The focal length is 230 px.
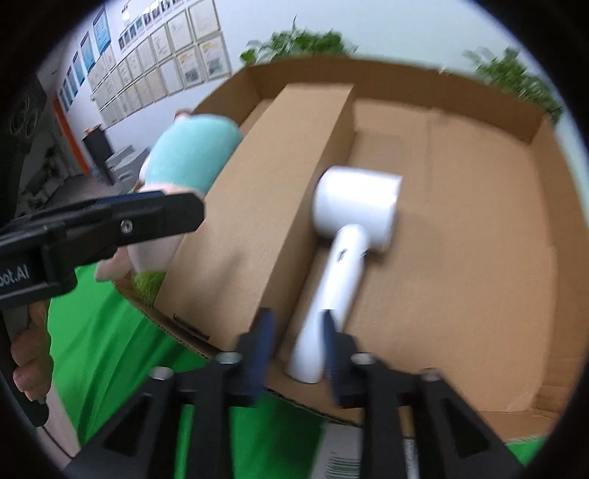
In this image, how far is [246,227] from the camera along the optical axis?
6.07 inches

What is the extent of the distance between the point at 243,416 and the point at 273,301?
0.10m

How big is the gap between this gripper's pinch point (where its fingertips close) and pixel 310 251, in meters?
0.07

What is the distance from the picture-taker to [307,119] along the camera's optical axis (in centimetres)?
18.7

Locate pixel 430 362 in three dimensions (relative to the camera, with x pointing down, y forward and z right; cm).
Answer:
(8.3, 13.8, 10.4)

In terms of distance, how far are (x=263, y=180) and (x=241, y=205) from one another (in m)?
0.03

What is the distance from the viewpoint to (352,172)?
16.6 centimetres

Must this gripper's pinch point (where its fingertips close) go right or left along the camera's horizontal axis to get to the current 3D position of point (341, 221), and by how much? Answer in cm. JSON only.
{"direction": "right", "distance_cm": 3.3}

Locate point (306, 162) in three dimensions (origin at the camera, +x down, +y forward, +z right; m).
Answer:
(-0.072, 0.165, 0.008)

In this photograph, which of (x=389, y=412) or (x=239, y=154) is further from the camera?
(x=239, y=154)

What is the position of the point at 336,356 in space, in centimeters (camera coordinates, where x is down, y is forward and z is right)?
(4.0, 8.2, 1.6)

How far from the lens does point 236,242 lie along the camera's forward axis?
15.1 cm

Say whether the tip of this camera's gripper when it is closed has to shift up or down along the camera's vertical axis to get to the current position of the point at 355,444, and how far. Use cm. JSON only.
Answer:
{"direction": "down", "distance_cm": 10.4}

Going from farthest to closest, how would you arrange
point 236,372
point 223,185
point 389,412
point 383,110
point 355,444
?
point 383,110, point 223,185, point 355,444, point 236,372, point 389,412

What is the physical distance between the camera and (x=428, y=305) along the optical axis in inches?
6.21

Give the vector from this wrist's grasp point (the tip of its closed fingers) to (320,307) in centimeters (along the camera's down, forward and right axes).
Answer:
(-0.3, 1.1, 1.4)

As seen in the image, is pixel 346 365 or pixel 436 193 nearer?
pixel 346 365

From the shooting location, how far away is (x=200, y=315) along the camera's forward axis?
0.14 m

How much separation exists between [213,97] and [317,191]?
22.7cm

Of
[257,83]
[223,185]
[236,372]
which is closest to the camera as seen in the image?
[236,372]

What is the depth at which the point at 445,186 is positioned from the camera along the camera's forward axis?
193mm

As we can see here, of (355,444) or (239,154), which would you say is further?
(239,154)

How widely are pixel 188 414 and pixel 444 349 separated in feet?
0.74

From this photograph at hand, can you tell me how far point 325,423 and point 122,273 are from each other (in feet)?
0.67

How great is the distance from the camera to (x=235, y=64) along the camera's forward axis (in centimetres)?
98.4

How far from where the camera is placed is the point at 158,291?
148 millimetres
